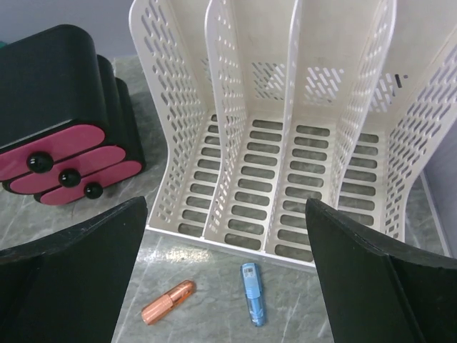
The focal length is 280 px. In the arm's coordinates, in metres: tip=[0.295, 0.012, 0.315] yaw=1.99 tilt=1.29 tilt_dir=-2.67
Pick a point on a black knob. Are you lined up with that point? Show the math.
Black knob: pixel (40, 162)
Where the gripper would land if lowered straight down: (260, 256)
Offset right in the image: about -0.277 m
Offset up in the image: about 0.109 m
Image right, in the arm's axes = (cos(yaw), sin(yaw)) = (cos(1.99), sin(1.99)) = (-0.407, 0.913)
Image up, in the arm's axes = (-sin(yaw), cos(yaw)) = (-0.913, -0.407)
Move = offset right * image right + offset up * image up = -0.277 * (-0.407, 0.913) + 0.109 * (-0.913, -0.407) = (0.013, -0.297) m
Target = tip + move = (0.295, 0.012) + (0.013, -0.297) = (0.308, -0.285) m
Length of the move = sqrt(0.013^2 + (-0.297)^2) = 0.297 m
Lined up (within 0.02 m)? 0.297 >= 0.02, so no
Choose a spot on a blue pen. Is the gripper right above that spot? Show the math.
Blue pen: pixel (250, 269)
Where the gripper would land if lowered straight down: (260, 256)
Offset right in the image: about -0.020 m
Offset up in the image: about -0.011 m
Image right, in the arm's axes = (cos(yaw), sin(yaw)) = (cos(1.99), sin(1.99)) = (-0.407, 0.913)
Image up, in the arm's axes = (-sin(yaw), cos(yaw)) = (-0.913, -0.407)
Move = offset right * image right + offset up * image up = -0.020 * (-0.407, 0.913) + (-0.011) * (-0.913, -0.407) = (0.018, -0.014) m
Target = tip + move = (0.295, 0.012) + (0.018, -0.014) = (0.313, -0.002) m
Length of the move = sqrt(0.018^2 + (-0.014)^2) = 0.023 m
Lined up (within 0.02 m)? 0.023 >= 0.02, so no
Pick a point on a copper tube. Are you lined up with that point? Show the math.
Copper tube: pixel (167, 301)
Where the gripper would land if lowered straight down: (260, 256)
Offset right in the image: about -0.143 m
Offset up in the image: about -0.057 m
Image right, in the arm's axes = (cos(yaw), sin(yaw)) = (cos(1.99), sin(1.99)) = (-0.407, 0.913)
Image up, in the arm's axes = (-sin(yaw), cos(yaw)) = (-0.913, -0.407)
Move = offset right * image right + offset up * image up = -0.143 * (-0.407, 0.913) + (-0.057) * (-0.913, -0.407) = (0.110, -0.107) m
Target = tip + move = (0.295, 0.012) + (0.110, -0.107) = (0.405, -0.095) m
Length of the move = sqrt(0.110^2 + (-0.107)^2) = 0.153 m
Lined up (within 0.02 m)? 0.153 >= 0.02, so no
